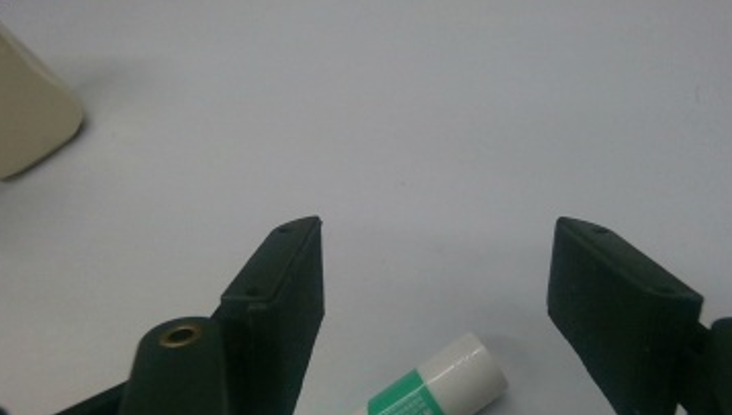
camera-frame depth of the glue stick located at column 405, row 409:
156 mm
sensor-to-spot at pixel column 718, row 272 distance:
173 mm
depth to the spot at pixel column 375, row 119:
277 mm
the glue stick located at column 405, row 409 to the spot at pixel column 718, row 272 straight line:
140 mm
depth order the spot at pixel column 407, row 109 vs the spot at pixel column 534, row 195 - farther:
the spot at pixel column 407, row 109
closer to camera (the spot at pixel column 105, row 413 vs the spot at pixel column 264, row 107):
the spot at pixel column 105, row 413
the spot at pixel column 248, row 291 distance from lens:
74 mm
